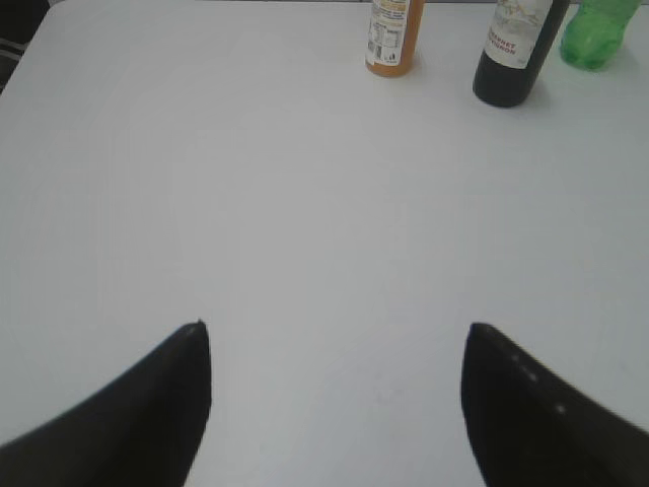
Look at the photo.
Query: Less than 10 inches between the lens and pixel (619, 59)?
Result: No
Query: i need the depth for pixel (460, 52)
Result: Pixel (460, 52) sits about 23.5 inches away.
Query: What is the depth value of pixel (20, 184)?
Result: About 16.4 inches from the camera.
